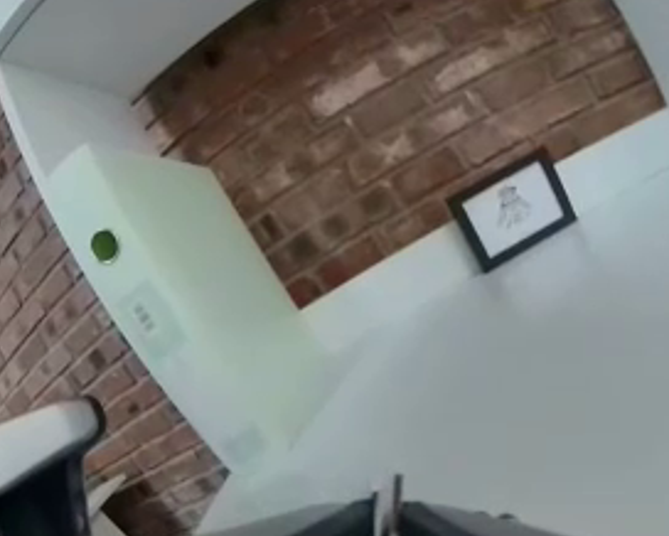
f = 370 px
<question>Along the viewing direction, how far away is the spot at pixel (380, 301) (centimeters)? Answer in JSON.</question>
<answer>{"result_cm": 52.5}</answer>
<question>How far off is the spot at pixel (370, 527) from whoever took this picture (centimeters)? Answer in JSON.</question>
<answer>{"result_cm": 9.4}</answer>
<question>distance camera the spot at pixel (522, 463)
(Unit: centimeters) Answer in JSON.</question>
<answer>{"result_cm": 15.1}</answer>
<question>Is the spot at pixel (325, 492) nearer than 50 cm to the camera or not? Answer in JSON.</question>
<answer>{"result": true}</answer>
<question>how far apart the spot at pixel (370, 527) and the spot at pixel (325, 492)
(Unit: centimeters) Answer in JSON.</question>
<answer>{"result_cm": 14.9}</answer>
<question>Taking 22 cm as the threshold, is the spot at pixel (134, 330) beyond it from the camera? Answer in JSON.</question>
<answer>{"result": true}</answer>
